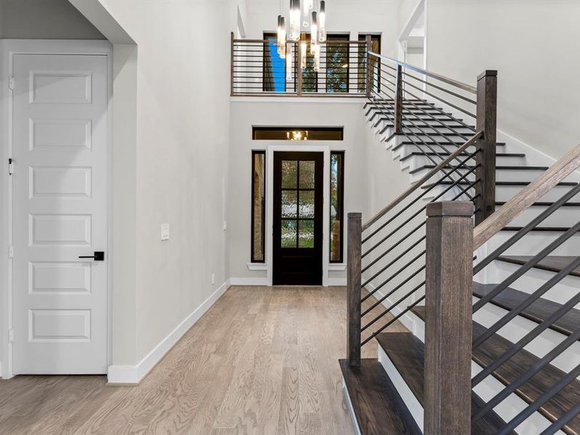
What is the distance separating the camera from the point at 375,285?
529cm

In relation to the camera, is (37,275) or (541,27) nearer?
(37,275)

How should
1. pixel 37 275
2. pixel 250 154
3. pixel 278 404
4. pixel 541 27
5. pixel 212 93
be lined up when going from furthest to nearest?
1. pixel 250 154
2. pixel 212 93
3. pixel 541 27
4. pixel 37 275
5. pixel 278 404

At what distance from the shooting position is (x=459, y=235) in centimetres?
93

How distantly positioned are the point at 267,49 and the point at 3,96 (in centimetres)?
608

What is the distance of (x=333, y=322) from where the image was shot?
3.99 metres

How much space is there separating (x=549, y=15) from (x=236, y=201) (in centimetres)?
452

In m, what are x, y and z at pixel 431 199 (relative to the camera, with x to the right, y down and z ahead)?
(1.19, -0.15, 3.18)

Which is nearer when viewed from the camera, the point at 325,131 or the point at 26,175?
the point at 26,175

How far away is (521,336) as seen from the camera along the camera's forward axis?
1.77 m

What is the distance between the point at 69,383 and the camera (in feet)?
8.38

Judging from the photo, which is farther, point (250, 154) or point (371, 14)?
point (371, 14)

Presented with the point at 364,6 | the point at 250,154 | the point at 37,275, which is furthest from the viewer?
the point at 364,6

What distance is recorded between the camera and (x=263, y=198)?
6.27m

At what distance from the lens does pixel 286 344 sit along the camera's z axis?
131 inches

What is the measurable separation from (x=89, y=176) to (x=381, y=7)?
690 centimetres

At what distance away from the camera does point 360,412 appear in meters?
1.85

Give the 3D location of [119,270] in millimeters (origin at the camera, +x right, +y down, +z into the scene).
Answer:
(-1131, 355, 2559)

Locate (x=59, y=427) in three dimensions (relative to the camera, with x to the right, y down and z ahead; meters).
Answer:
(-1.20, 1.10, 2.02)

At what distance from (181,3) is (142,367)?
122 inches

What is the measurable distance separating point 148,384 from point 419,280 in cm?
249

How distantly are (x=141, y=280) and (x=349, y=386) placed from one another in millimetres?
1549

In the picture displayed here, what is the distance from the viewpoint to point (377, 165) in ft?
17.2
